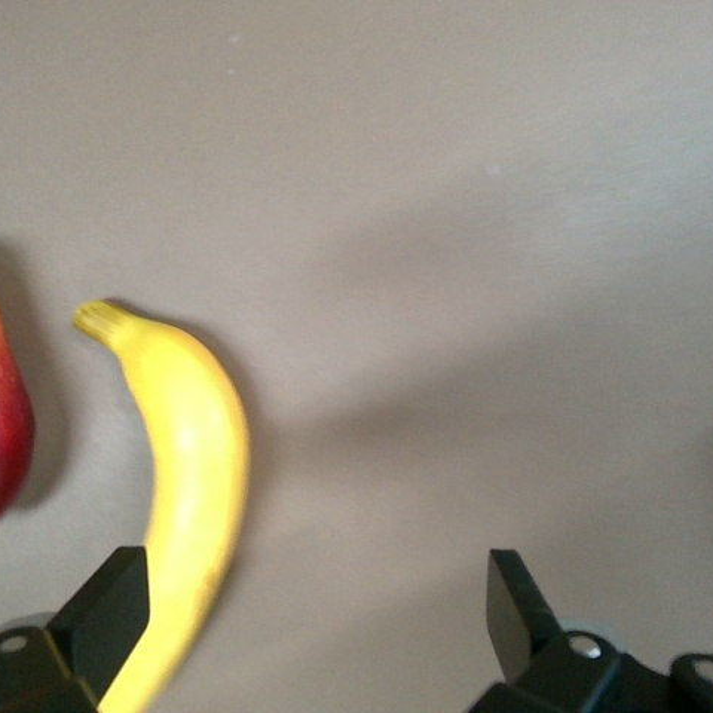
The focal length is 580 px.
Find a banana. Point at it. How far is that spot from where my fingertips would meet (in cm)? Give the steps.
Where the fingertips would meet: at (317, 580), depth ≈ 16.4 cm
Banana: at (181, 389), depth ≈ 22.8 cm
Forward = object depth - fingertip depth = 22.8 - 16.4 = 6.4 cm
Right of the fingertips ≈ -5.8 cm
Down from the fingertips ≈ -5.2 cm
Distance = √(forward² + right² + down²) = √(6.4² + (-5.8)² + (-5.2)²) = 10.1 cm
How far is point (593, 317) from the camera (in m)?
0.262
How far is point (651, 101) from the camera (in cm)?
25.9
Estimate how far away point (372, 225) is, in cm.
25.9
